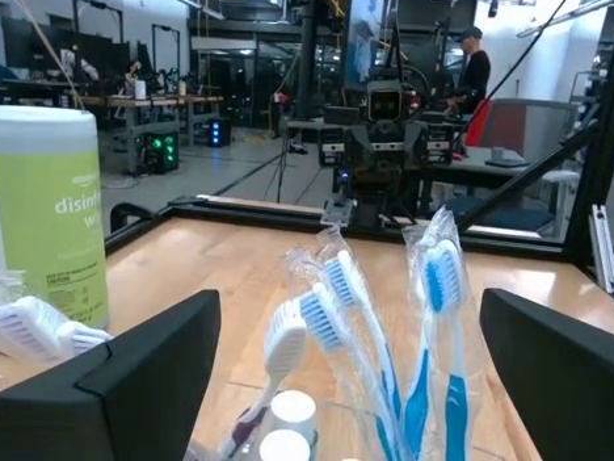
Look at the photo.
> the depth at the round white cap near (293, 403)? (in m)
About 0.213 m
> Which way must you shift to be aligned with the round white cap near (293, 403): left or right?
Left
> Estimate the distance between the camera and the blue-and-white toothbrush near (446, 288). (in m)
About 0.166 m
> L/R offset to the blue-and-white toothbrush near (446, 288) from the tips? (in m)
0.043 m to the right
> Please tell me if, in the camera image, the end effector must shift up or down to be aimed at the round white cap near (293, 403).
Down
